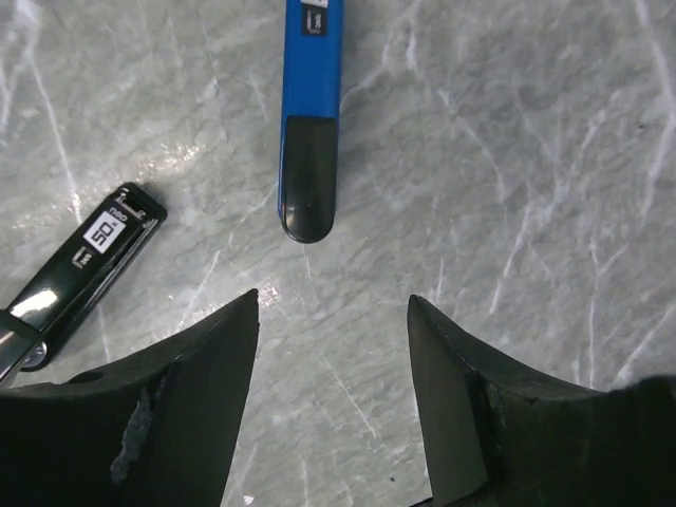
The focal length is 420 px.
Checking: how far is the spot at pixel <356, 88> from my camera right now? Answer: 25.2 cm.
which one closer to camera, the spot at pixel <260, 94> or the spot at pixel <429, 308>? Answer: The spot at pixel <429, 308>.
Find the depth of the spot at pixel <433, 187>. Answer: 27.4 cm.
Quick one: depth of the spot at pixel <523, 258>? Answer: 29.3 cm.
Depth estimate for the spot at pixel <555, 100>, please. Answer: 26.5 cm.
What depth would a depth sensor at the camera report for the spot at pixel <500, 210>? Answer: 28.2 cm.
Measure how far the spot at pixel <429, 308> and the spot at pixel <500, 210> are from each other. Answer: 18.4 cm.
